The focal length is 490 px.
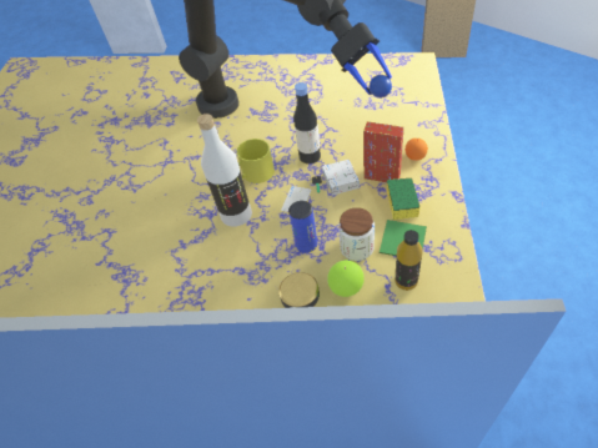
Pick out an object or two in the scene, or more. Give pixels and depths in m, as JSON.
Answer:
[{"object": "bottle", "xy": [408, 261], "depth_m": 0.982}, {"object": "can", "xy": [299, 291], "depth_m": 1.063}]

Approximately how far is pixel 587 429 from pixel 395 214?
107.4 cm

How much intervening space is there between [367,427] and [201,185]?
73.1 centimetres

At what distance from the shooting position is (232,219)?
48.01 inches

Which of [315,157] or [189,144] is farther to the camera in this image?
[189,144]

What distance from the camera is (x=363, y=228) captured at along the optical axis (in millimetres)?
1057

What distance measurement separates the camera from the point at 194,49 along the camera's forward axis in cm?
135.8

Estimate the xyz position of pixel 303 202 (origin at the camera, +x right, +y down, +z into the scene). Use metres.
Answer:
(0.015, -0.047, 1.087)

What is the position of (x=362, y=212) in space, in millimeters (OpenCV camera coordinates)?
(144, -25, 1085)

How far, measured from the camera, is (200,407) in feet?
3.136

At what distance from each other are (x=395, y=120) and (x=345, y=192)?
32.1 cm

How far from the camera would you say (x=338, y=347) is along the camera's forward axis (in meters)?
0.739

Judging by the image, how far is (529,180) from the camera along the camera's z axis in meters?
2.219

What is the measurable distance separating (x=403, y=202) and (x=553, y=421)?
1.010 metres

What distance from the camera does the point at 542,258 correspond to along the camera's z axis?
1.941 meters

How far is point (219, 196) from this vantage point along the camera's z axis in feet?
3.809
